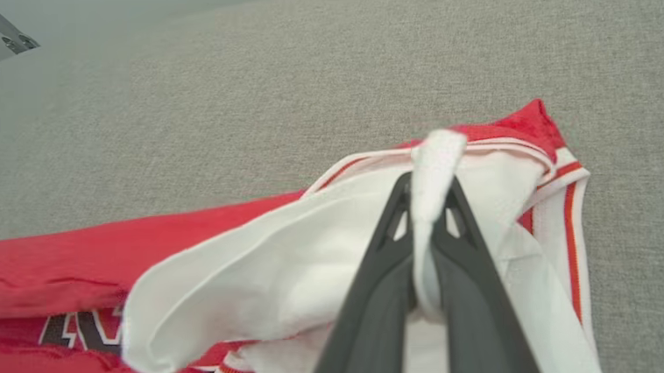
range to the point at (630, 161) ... 177 mm.
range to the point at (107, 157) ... 347 mm.
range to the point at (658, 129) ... 178 mm.
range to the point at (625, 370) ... 143 mm.
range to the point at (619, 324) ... 150 mm.
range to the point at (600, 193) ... 176 mm.
